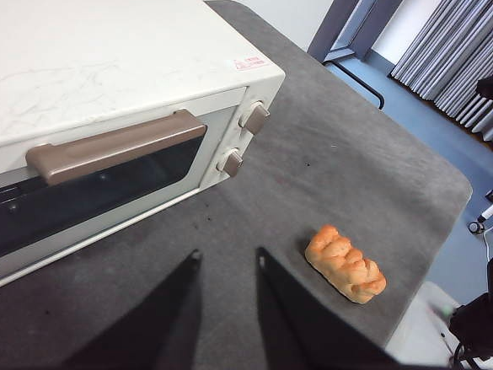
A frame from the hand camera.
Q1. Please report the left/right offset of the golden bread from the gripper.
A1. Right: 145 millimeters

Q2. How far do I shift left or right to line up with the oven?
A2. Left: 113 millimeters

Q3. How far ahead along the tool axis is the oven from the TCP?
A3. 188 millimeters

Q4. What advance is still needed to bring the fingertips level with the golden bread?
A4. 307 millimeters

